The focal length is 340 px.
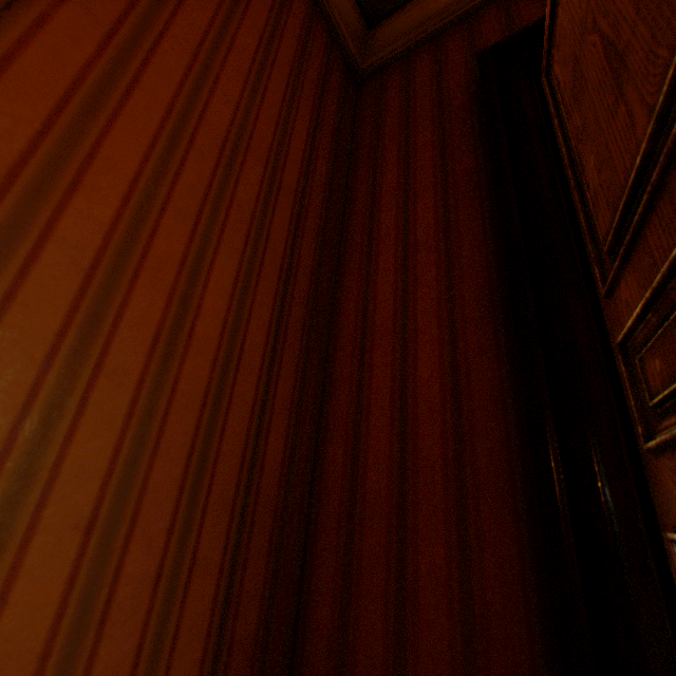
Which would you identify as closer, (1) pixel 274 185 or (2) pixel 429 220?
(1) pixel 274 185

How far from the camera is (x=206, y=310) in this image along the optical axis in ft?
2.87

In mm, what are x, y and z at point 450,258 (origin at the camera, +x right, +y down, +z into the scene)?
(395, -280, 1186)

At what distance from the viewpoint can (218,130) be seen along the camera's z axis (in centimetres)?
101

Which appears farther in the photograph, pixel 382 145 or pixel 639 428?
pixel 382 145

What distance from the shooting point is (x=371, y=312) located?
1.28 m

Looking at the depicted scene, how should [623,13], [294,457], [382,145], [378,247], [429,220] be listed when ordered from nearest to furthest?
[623,13] < [294,457] < [429,220] < [378,247] < [382,145]

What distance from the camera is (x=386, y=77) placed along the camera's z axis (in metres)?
1.91

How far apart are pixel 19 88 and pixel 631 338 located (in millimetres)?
1281

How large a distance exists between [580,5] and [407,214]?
71 centimetres

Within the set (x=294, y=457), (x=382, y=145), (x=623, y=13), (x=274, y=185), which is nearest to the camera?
(x=623, y=13)

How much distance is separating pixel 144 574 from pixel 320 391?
0.72m

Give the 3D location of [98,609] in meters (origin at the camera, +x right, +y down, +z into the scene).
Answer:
(-0.42, 0.47, 0.59)

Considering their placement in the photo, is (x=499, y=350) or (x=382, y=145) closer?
(x=499, y=350)

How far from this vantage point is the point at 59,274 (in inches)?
24.2

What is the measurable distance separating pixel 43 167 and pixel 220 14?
2.91ft

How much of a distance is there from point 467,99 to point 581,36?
74cm

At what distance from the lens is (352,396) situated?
3.84ft

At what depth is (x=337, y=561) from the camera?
0.97 m

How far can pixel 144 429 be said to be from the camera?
0.70 m

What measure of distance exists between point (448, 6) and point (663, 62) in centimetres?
184

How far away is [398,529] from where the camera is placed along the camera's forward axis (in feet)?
3.02

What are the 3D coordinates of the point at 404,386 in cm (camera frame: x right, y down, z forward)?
(21, 15, 108)
